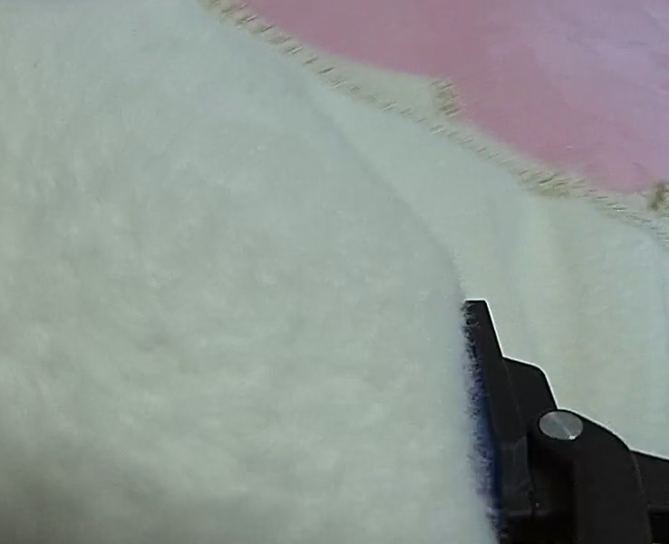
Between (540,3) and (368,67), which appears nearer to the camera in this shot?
(368,67)

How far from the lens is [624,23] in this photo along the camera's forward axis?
0.643 metres

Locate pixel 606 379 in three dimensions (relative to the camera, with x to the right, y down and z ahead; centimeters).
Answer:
(13.2, 5.8, 25.0)

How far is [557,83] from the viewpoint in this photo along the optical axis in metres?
0.432

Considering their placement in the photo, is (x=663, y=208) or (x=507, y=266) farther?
(x=663, y=208)

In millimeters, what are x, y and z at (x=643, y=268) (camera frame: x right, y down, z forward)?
(193, 4, 314)

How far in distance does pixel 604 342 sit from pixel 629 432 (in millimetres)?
52

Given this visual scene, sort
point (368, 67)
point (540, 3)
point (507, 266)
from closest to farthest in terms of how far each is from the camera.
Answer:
point (507, 266) < point (368, 67) < point (540, 3)

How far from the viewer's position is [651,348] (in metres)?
0.276

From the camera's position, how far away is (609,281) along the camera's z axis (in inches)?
11.64

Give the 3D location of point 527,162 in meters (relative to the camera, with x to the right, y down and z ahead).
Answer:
(0.122, -0.068, 0.335)

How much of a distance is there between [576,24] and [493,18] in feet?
0.534

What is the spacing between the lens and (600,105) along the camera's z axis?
1.444ft

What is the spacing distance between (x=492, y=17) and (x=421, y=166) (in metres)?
0.269

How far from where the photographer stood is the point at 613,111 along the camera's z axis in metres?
0.445

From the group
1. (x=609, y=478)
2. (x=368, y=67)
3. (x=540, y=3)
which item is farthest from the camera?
(x=540, y=3)

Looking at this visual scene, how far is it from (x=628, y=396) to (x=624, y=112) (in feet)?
1.032

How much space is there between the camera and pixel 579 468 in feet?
0.224

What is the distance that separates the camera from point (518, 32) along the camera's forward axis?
468 millimetres

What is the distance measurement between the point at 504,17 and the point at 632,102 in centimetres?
15.5

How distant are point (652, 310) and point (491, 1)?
1.174 feet

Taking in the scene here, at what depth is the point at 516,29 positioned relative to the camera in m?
0.471
